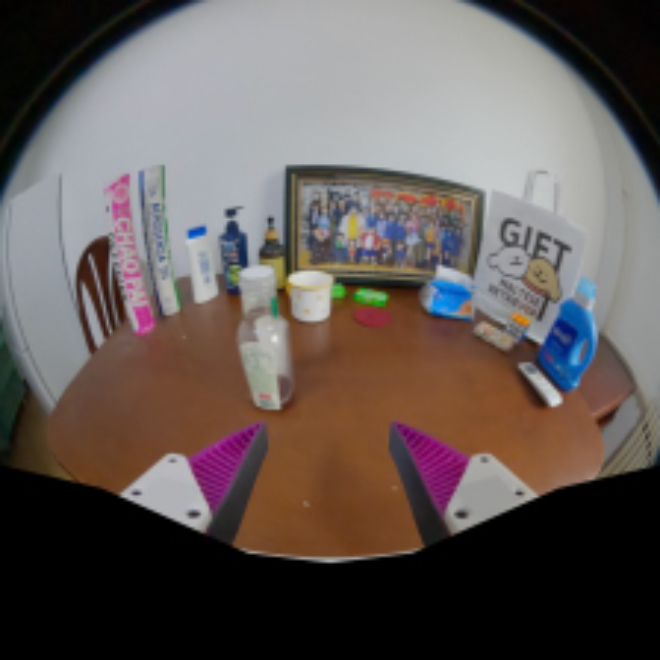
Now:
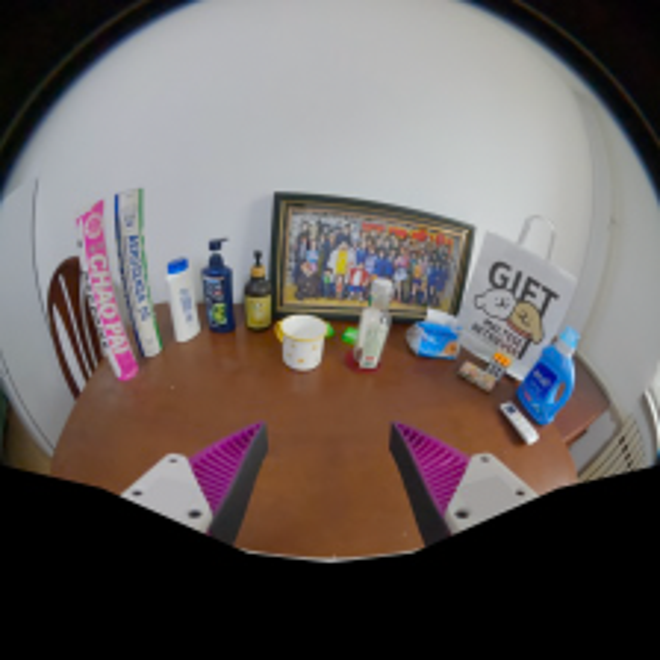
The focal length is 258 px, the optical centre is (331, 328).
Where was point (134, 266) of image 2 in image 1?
[155, 230]
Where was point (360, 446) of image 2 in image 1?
[359, 389]
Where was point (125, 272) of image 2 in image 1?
[148, 236]
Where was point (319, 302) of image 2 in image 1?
[333, 266]
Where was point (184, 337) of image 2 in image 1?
[201, 298]
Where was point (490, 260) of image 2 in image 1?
[499, 218]
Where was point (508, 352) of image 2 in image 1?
[526, 313]
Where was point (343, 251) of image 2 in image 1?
[353, 217]
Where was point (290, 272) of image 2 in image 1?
[304, 239]
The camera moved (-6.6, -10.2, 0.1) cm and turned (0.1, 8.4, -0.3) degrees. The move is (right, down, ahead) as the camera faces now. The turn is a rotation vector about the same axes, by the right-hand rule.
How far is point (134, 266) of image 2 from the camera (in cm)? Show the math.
Match in image 1: (155, 230)
Lens distortion: too large to triangulate
Estimated depth ≈ 39.1 cm
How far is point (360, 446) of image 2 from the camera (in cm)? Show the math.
Match in image 1: (359, 389)
Lens distortion: too large to triangulate
Estimated depth ≈ 40.7 cm
